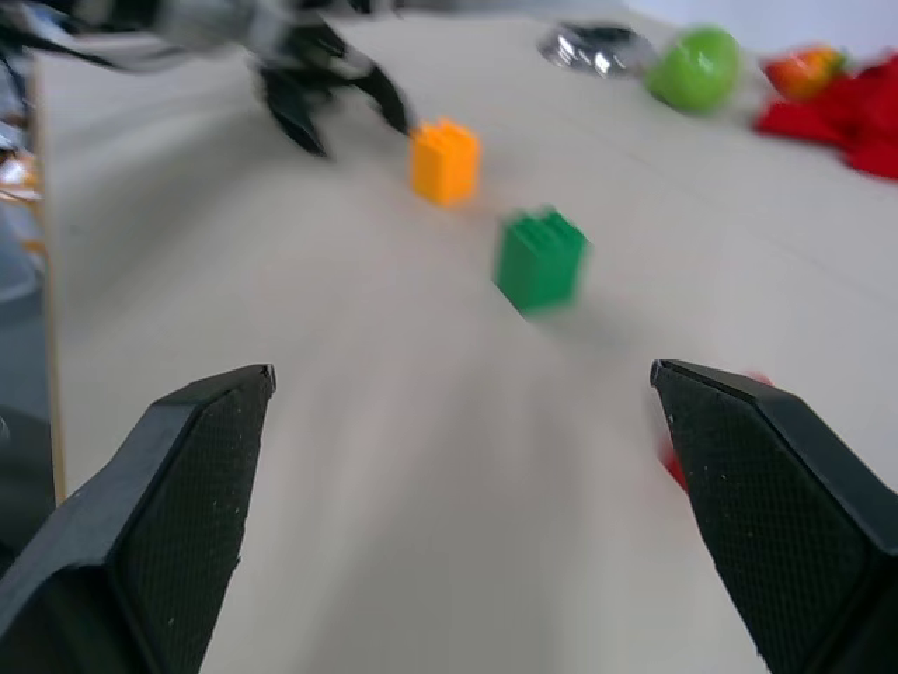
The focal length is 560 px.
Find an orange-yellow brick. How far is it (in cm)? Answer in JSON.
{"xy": [444, 148], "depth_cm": 33.7}
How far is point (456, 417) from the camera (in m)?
0.228
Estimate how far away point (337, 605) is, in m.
0.166
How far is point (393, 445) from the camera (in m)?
0.216
